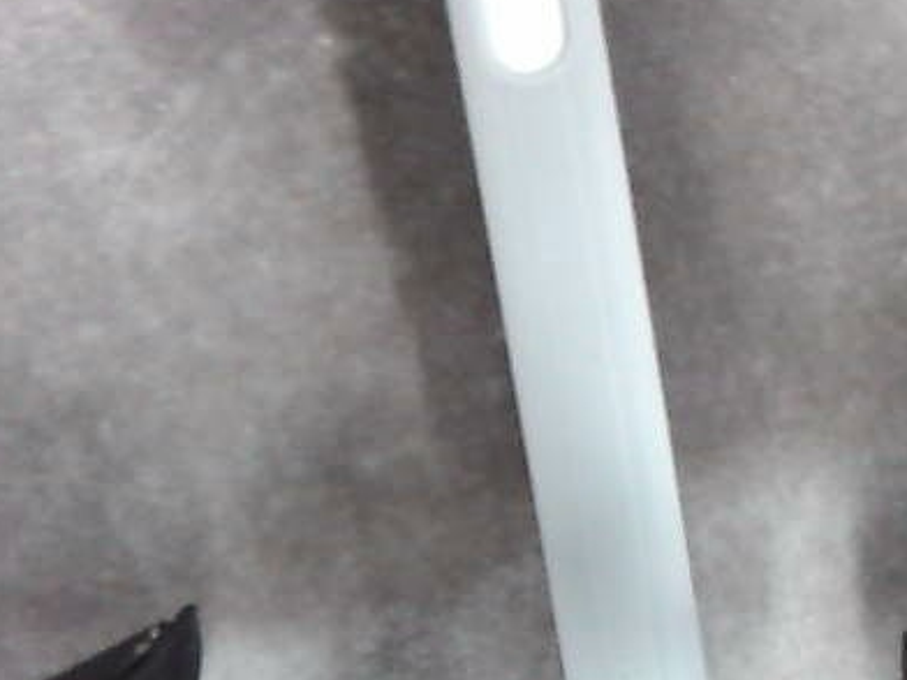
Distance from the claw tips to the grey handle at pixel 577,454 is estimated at 26 millimeters.
